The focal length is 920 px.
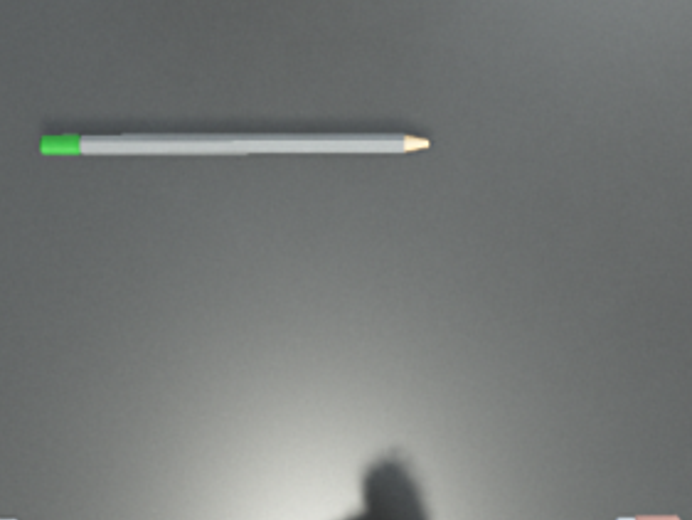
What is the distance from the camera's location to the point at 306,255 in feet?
1.197

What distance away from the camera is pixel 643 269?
37.8cm

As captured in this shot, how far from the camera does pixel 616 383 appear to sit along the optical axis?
0.394m

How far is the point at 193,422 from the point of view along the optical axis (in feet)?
1.266

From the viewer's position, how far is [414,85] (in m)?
0.345

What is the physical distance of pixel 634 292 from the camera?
0.381 meters

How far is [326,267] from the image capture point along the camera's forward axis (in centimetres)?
36.7

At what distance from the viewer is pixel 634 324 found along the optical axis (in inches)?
15.18

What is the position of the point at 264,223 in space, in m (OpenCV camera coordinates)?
(-0.032, -0.015, 0.359)
